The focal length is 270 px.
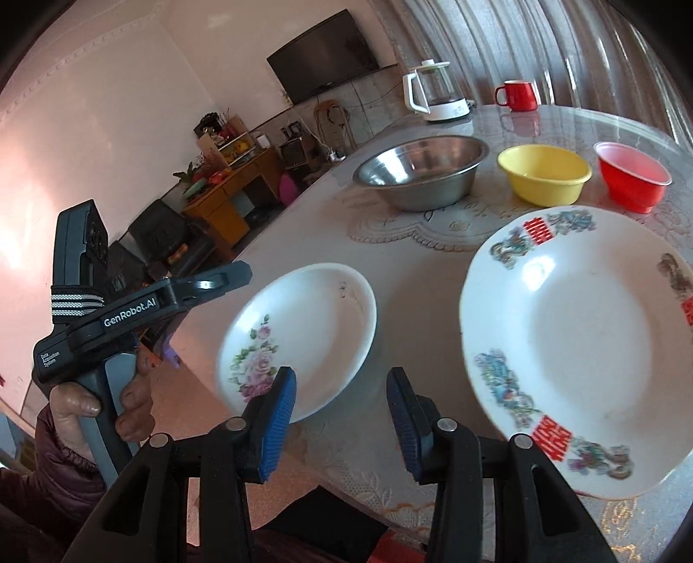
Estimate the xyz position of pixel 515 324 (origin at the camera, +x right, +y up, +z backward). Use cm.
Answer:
(11.0, -1.3, -14.1)

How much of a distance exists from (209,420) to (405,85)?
66.53 inches

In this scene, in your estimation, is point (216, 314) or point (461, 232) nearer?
point (461, 232)

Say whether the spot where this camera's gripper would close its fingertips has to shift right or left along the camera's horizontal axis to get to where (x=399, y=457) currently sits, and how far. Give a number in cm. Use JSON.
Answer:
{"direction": "right", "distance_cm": 3.3}

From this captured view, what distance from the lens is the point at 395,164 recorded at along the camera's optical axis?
1.083 ft

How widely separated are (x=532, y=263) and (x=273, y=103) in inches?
116.41

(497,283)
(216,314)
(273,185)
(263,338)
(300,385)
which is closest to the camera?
(497,283)

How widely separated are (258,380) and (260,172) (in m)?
2.96

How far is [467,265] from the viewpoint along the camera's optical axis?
0.21m

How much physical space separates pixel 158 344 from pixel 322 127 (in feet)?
8.58

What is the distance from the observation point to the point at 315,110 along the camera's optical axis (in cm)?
196.6

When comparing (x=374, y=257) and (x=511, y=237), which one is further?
(x=374, y=257)

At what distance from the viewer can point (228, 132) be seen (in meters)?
2.56

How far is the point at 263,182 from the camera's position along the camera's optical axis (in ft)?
8.90

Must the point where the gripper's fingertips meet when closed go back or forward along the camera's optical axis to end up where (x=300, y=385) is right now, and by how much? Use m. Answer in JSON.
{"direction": "forward", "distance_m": 0.063}

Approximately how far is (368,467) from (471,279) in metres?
0.13

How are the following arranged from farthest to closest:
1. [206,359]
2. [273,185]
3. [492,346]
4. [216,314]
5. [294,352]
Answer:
1. [273,185]
2. [216,314]
3. [206,359]
4. [294,352]
5. [492,346]

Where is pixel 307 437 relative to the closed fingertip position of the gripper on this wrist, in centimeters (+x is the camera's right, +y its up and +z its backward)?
(-2.4, -5.7, -3.9)

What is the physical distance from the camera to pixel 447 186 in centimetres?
24.1

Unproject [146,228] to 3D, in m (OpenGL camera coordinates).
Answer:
(-1.990, 0.766, -2.127)

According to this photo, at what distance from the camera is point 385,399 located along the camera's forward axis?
0.17 meters

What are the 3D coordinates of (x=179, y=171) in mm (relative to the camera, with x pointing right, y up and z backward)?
(-1819, 1494, -2338)

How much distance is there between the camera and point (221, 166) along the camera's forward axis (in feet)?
8.35

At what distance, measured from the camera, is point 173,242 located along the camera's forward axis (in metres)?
2.27

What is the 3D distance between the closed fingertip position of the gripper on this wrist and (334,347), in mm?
74

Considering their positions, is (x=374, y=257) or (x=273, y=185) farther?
(x=273, y=185)

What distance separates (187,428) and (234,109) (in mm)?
3278
